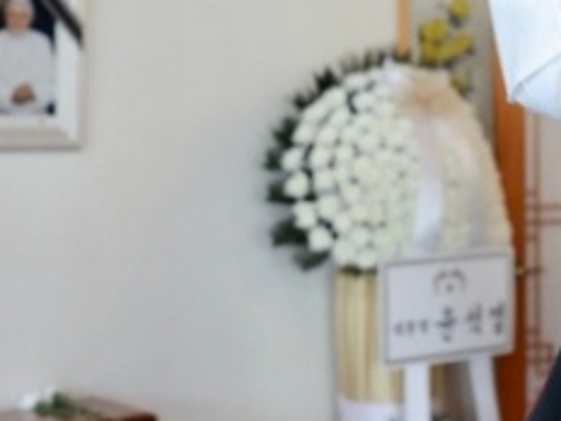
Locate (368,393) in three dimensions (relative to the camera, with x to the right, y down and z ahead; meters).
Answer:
(0.30, 0.63, 4.99)

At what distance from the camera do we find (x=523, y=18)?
1447 mm

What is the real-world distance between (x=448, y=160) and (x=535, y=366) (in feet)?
5.05

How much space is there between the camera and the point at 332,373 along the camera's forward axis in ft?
17.4

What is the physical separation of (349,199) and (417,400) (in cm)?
70

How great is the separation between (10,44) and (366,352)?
1591mm

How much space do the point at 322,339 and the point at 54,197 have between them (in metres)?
1.24

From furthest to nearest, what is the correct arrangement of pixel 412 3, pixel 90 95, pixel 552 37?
pixel 412 3 → pixel 90 95 → pixel 552 37

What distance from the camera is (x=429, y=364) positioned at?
487 centimetres

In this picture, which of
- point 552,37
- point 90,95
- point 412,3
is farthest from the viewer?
point 412,3

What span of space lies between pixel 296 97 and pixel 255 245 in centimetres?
53

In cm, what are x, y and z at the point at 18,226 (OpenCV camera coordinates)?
(-81, 5, 449)

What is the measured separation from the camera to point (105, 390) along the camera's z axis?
4717mm

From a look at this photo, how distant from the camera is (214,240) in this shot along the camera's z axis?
496cm

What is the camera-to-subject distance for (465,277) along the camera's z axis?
4.94 metres

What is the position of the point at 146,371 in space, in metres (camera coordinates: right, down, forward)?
(-0.44, 0.53, 4.81)

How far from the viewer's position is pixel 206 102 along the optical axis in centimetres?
492

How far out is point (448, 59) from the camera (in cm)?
559

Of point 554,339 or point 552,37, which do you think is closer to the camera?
point 552,37

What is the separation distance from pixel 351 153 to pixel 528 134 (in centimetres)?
138

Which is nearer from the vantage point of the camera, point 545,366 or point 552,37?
point 552,37

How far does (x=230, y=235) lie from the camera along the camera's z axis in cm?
501

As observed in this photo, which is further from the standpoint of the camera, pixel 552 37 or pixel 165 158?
pixel 165 158
